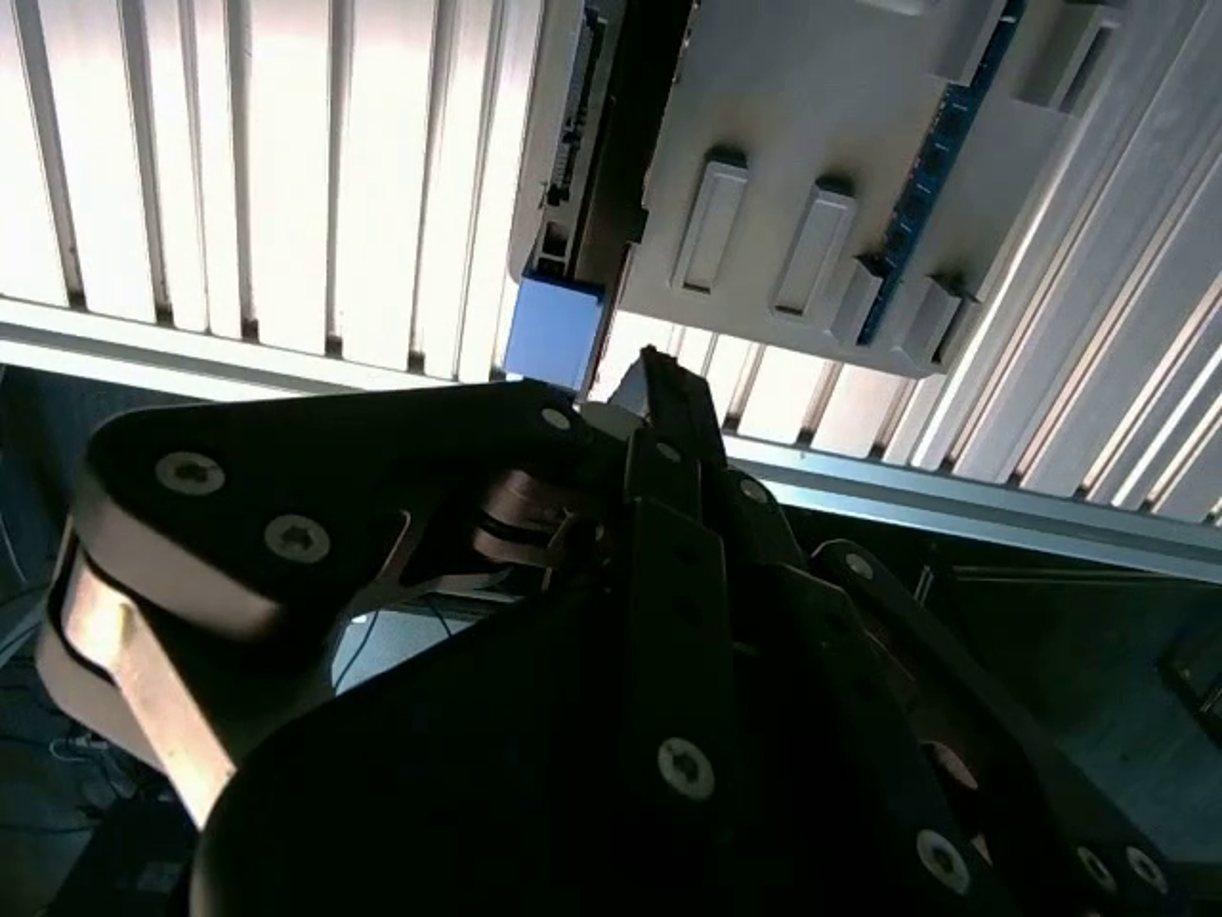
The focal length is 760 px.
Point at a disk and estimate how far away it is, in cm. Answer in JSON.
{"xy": [552, 329], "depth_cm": 18.7}
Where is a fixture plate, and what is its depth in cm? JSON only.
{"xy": [820, 153], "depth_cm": 30.5}
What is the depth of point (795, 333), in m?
0.346
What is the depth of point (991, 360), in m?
0.361
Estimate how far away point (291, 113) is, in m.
0.307
